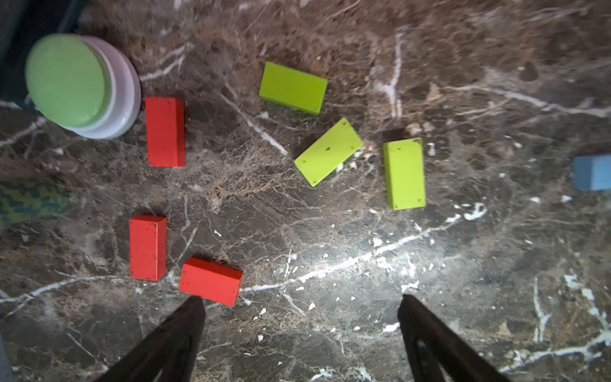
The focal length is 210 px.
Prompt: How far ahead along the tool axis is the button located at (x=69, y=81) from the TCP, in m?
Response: The button located at (x=69, y=81) is 0.137 meters ahead.

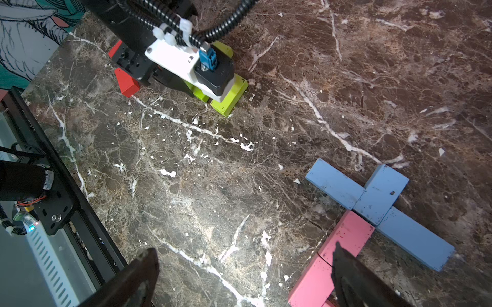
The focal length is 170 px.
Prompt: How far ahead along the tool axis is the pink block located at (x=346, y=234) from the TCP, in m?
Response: The pink block located at (x=346, y=234) is 0.076 meters ahead.

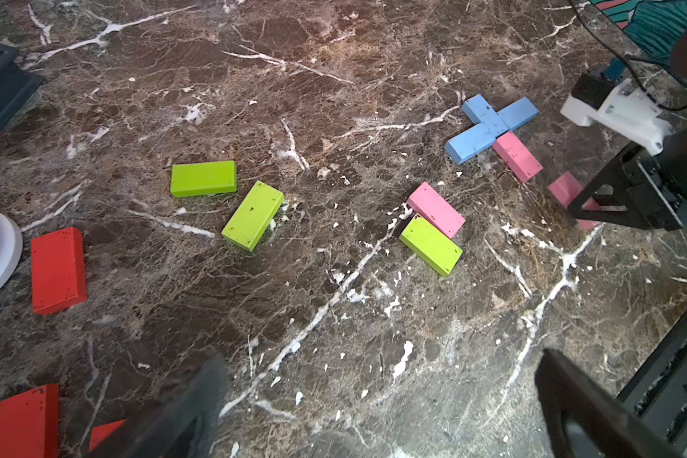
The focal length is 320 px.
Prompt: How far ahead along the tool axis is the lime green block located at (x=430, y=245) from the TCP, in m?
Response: The lime green block located at (x=430, y=245) is 0.206 meters ahead.

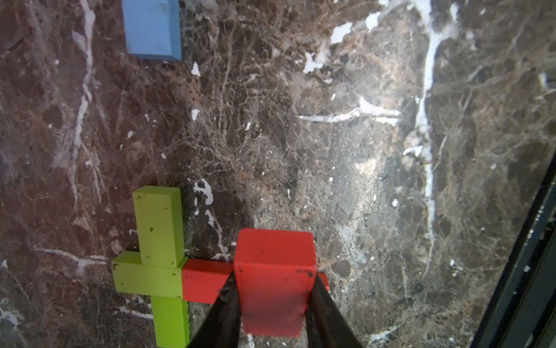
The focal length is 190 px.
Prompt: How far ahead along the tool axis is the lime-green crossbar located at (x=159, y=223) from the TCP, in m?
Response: The lime-green crossbar located at (x=159, y=223) is 0.054 meters ahead.

